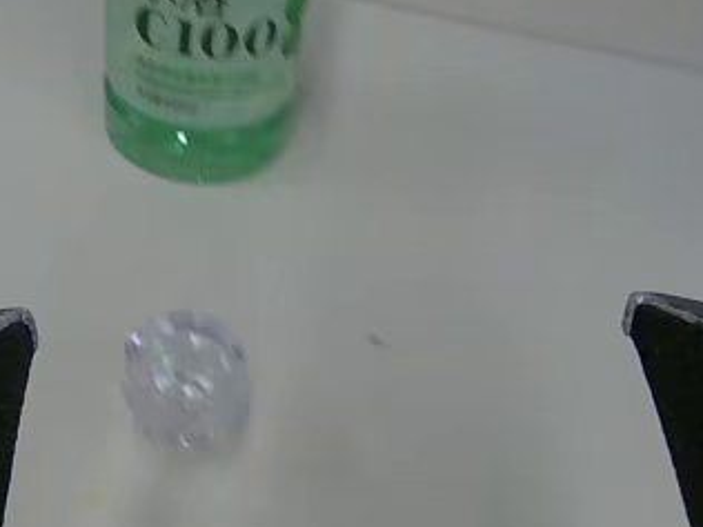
checking depth order, pixel (x=397, y=334) or pixel (x=583, y=32) nearer the camera? Tell me briefly.
Pixel (x=397, y=334), it seems.
the depth at pixel (x=172, y=65)? Round it. Answer in a sentence.
Pixel (x=172, y=65) sits about 25cm away.
Give the depth of pixel (x=203, y=354) relative to the camera. Round it. Tell me briefly.
22cm.
Which object, pixel (x=354, y=428) or pixel (x=686, y=423), has more distance to the camera? Answer in a sentence.
Pixel (x=354, y=428) is the more distant one.
